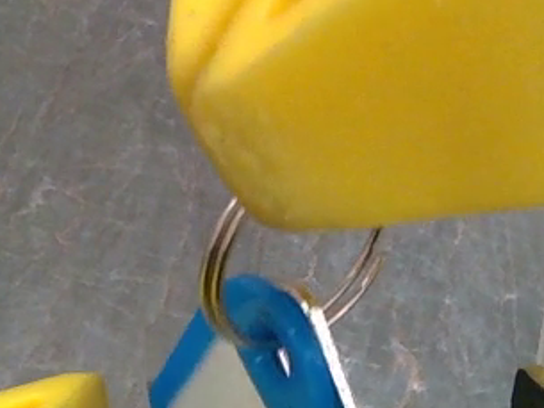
| depth at the spot at pixel [29, 29] | 505 mm |
| depth at the spot at pixel [179, 268] | 431 mm |
| depth at the spot at pixel [122, 394] | 376 mm |
| depth at the spot at pixel [427, 339] | 460 mm |
